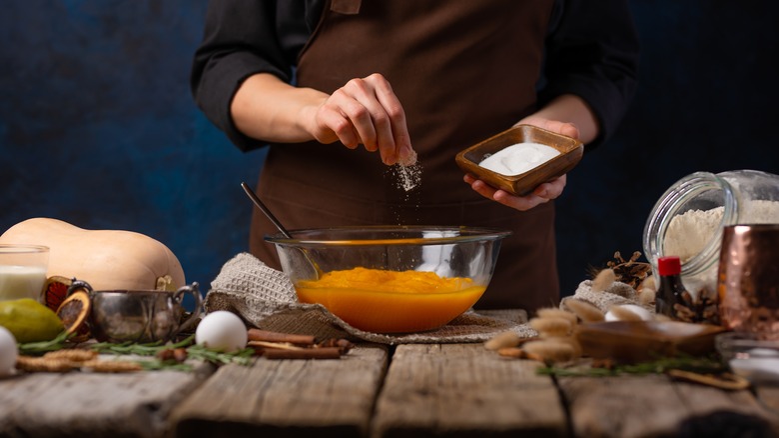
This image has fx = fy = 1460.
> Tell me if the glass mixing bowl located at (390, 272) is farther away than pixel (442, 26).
no
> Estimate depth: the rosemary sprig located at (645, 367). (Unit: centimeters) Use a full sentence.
From the lens, the rosemary sprig located at (645, 367) is about 131.8 centimeters away.
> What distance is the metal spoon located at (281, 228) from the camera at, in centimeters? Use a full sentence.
The distance from the camera to the metal spoon located at (281, 228) is 163.7 centimeters.
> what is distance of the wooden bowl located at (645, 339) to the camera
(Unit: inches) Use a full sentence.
Along the camera's viewing axis, the wooden bowl located at (645, 339) is 52.8 inches out.
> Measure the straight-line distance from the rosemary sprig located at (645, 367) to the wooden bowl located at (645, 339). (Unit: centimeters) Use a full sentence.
From the rosemary sprig located at (645, 367) to the wooden bowl located at (645, 339) it is 3.3 centimeters.
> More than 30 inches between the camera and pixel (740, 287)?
yes
